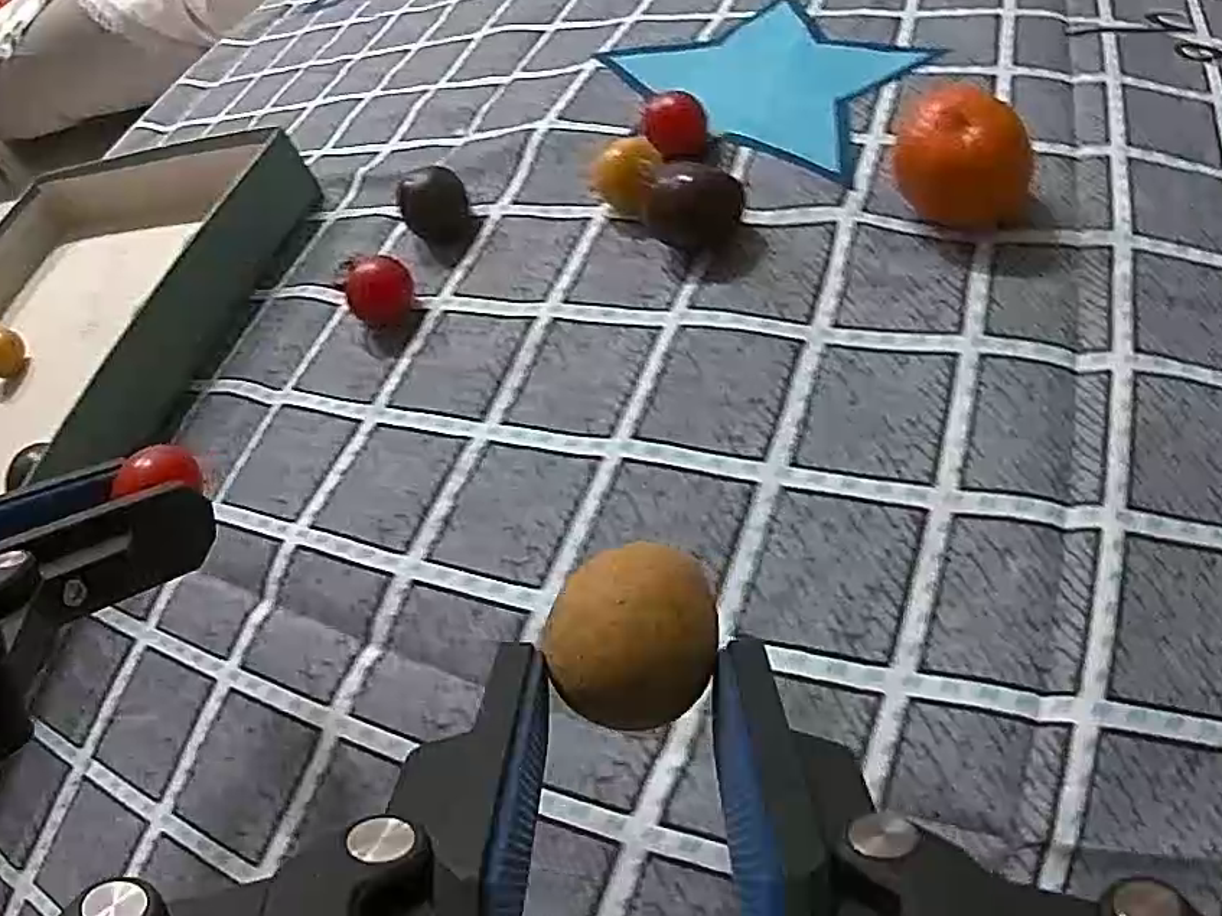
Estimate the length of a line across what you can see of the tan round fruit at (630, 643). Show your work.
Actual span ≈ 2.6 cm
Edge pixels: (593, 723), (675, 548)
Span in pixels = sqrt((675 - 593)^2 + (723 - 548)^2) = 193 px
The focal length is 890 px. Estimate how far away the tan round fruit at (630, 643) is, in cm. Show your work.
Distance = focal length * actual span / span in pixels = 890 * 2.6 / 193 = 12.0 cm
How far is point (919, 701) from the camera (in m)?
0.160
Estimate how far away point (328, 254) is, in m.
0.305
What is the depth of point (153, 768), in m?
0.199
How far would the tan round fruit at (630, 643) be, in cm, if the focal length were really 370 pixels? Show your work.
Distance = focal length * actual span / span in pixels = 370 * 2.6 / 193 = 5.0 cm
